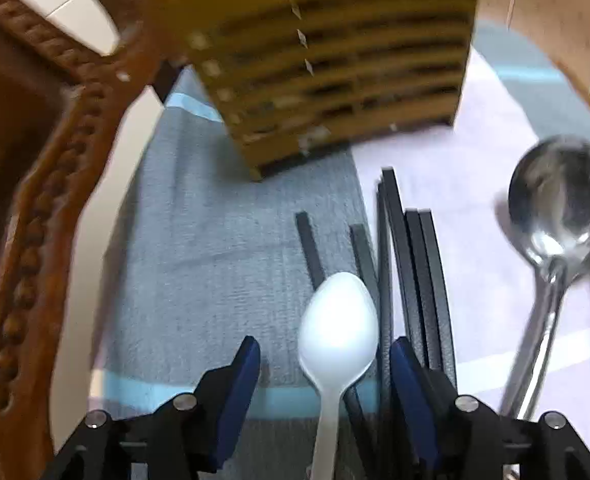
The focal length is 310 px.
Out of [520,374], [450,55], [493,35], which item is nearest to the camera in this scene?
[520,374]

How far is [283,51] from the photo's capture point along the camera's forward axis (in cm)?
12.1

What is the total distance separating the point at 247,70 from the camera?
0.416ft

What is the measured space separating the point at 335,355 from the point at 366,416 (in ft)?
0.105

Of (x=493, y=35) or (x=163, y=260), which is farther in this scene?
(x=493, y=35)

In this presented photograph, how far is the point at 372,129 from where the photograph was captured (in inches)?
6.93

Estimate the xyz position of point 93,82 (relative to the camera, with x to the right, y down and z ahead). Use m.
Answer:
(-0.120, -0.094, 0.139)

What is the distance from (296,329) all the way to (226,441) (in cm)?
7.8

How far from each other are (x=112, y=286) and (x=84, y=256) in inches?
1.26

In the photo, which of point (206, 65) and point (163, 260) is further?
point (163, 260)

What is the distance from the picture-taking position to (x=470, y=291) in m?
0.132

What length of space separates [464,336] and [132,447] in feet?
0.449

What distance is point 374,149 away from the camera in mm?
185

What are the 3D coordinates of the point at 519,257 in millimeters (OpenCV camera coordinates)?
(115, 7, 131)

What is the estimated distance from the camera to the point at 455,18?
11.1 centimetres

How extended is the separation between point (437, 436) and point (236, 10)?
156 mm

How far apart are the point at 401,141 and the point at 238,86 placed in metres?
0.106

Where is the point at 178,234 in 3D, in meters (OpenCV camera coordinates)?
(-0.074, -0.004, 0.189)

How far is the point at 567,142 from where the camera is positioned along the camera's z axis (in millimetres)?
104

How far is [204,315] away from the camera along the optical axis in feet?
0.527

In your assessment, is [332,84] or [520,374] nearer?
[520,374]

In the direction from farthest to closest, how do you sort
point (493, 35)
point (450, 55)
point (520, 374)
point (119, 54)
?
1. point (493, 35)
2. point (119, 54)
3. point (450, 55)
4. point (520, 374)

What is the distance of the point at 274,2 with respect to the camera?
0.098 m
